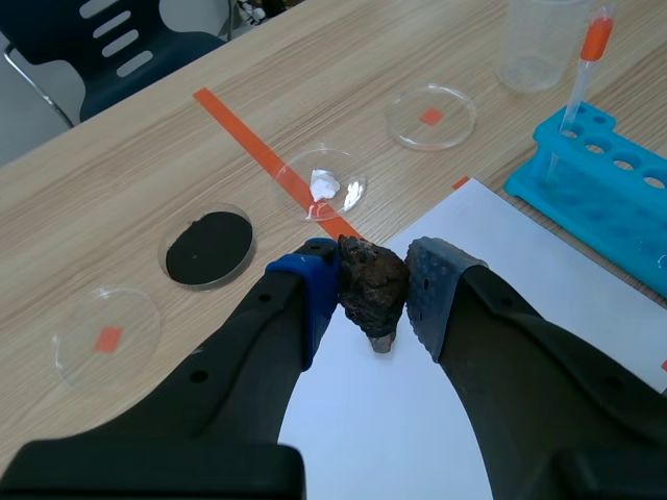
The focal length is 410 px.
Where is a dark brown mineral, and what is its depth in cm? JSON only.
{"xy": [370, 286], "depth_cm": 14.4}
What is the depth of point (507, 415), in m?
0.094
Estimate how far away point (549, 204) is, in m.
0.334
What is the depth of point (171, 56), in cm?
107.2
